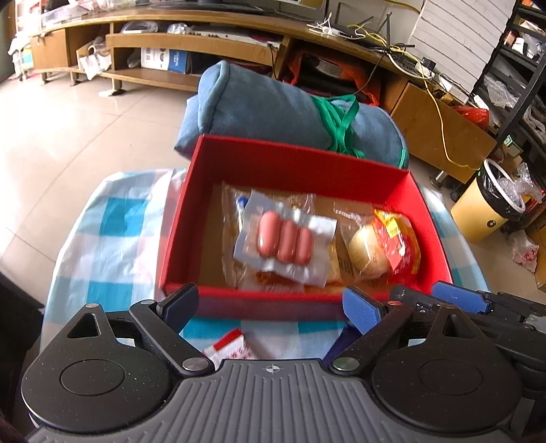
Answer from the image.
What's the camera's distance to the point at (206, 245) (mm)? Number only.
268
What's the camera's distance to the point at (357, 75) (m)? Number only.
0.702
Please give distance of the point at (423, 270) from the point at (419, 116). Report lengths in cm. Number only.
65.3
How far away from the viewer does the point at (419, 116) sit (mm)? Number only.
670
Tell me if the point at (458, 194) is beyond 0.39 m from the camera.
Yes.
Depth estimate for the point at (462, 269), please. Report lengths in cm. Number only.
32.4
